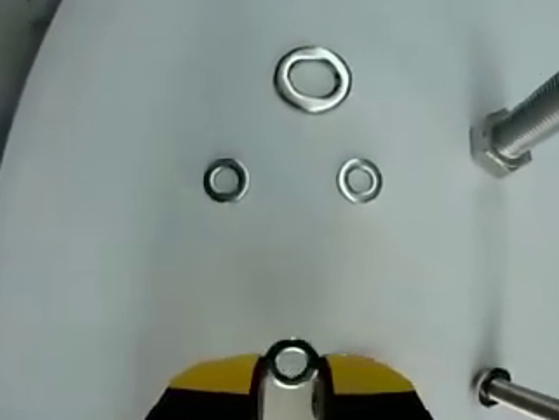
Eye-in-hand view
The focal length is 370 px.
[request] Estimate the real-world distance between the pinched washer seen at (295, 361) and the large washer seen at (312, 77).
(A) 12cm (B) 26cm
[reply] (A)
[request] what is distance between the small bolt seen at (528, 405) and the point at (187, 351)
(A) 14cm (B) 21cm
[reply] (A)
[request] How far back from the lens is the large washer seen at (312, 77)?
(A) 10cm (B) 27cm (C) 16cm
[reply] (C)
